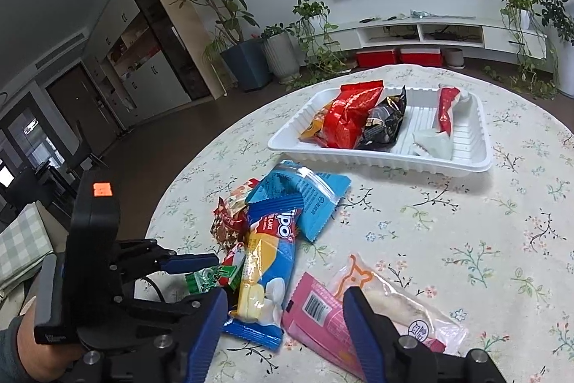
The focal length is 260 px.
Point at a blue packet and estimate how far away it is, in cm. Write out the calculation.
Position in the image: (323, 191)
Opposite edges: (267, 175), (333, 211)
Apparent size = √((333 − 267)² + (211 − 175)²) = 75 px
Actual size ≈ 7.3 cm
Distance = focal length × actual size / apparent size = 260 × 7.3 / 75 = 25.3 cm
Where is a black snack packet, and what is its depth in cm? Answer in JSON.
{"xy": [386, 116], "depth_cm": 27.8}
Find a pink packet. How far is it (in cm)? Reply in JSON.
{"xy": [313, 315], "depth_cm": 15.9}
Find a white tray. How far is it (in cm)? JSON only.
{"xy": [472, 153], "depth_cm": 22.0}
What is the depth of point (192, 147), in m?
2.072
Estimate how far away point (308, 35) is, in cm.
171.8
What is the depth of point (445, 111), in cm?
23.2
